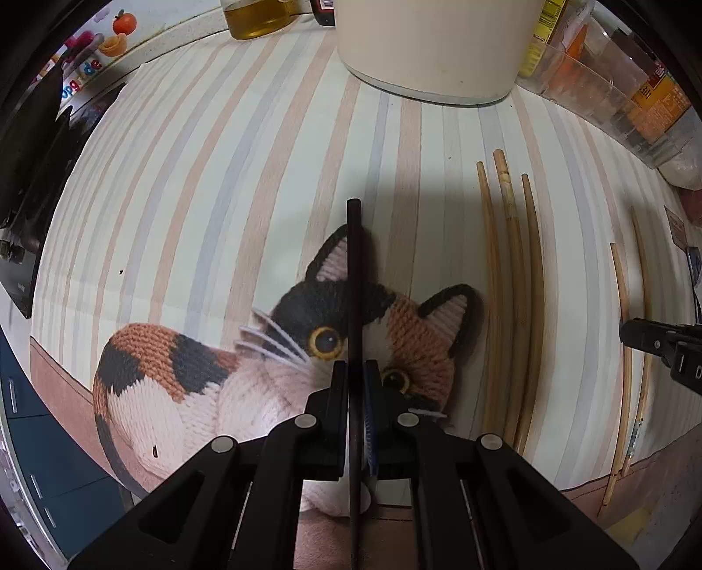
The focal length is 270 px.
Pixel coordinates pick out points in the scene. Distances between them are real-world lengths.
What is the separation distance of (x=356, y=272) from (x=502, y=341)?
0.270ft

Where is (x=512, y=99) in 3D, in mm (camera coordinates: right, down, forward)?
(132, -165, 147)

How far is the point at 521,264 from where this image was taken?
0.126 m

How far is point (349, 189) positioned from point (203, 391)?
13.8cm

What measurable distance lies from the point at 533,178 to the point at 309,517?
0.248 meters

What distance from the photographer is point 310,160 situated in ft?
0.469

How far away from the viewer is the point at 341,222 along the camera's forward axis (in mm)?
136

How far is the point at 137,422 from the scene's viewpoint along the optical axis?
4.93 inches

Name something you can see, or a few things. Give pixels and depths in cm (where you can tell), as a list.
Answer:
- striped mat (219,175): 14.6 cm
- black chopstick (353,272): 12.9 cm
- oil bottle (257,17)
- large cream container (430,48)

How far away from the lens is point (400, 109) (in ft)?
0.481

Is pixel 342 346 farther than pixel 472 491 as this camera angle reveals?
Yes

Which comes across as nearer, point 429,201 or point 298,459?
point 298,459

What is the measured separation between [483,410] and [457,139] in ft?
0.526

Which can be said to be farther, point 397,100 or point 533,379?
point 397,100

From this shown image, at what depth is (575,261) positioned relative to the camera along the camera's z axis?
0.125 m

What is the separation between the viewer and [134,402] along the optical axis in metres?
0.128

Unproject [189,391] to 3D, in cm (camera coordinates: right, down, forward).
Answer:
(-9.3, 5.3, 12.7)

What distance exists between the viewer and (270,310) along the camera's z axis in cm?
13.1
